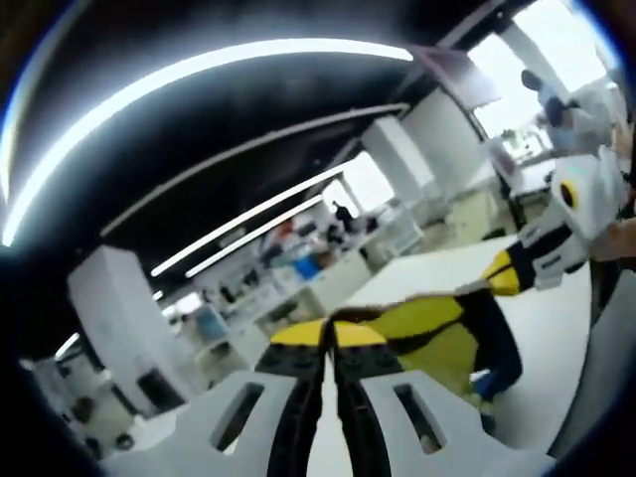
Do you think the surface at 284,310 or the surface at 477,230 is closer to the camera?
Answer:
The surface at 477,230
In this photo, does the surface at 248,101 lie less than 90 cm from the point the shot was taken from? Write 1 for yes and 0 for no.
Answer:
0
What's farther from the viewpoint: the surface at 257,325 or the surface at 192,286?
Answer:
The surface at 192,286
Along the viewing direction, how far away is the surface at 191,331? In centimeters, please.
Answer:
About 195 cm
